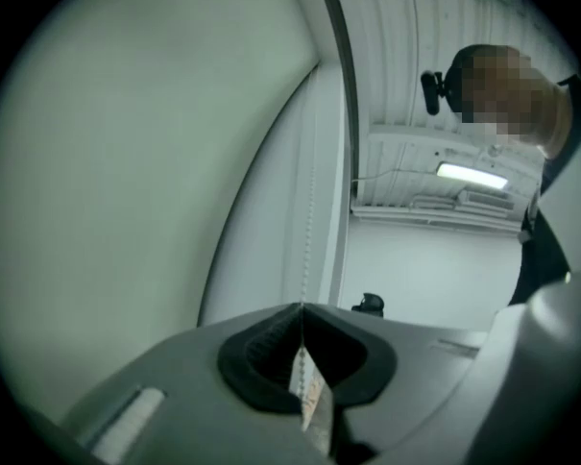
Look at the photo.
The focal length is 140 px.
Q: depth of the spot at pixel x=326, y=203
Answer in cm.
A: 18.4 centimeters
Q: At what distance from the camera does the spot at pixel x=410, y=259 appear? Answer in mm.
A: 1858 millimeters
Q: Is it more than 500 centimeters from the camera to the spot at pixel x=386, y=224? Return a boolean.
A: false
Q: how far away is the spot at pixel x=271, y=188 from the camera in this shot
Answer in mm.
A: 221 millimeters
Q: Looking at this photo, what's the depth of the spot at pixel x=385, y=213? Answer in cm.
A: 198.7 centimeters
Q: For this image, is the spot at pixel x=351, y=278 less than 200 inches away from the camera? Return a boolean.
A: true
